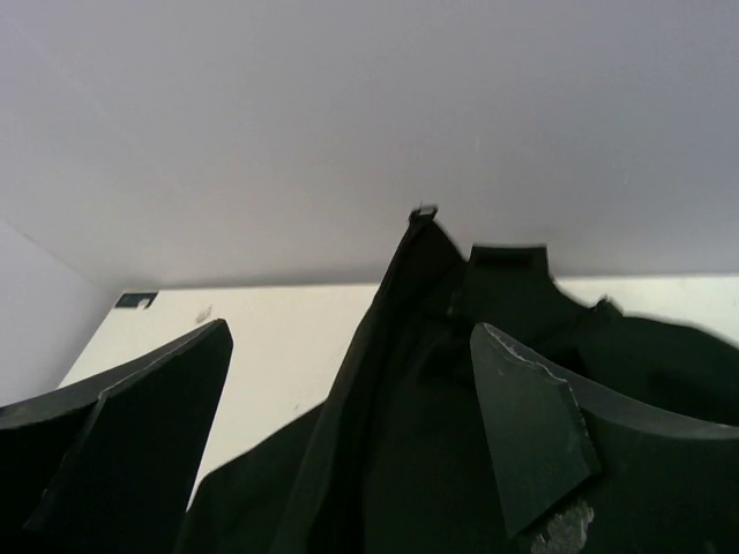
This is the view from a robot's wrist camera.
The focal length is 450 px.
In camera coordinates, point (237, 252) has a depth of 24 inches.
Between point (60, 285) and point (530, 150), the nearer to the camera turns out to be point (530, 150).
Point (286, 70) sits 14 inches from the camera.
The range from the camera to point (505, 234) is 17 inches.
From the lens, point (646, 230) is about 15 inches away.
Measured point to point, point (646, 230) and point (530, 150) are 5 inches apart.
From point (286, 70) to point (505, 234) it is 10 inches.
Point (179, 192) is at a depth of 21 inches.
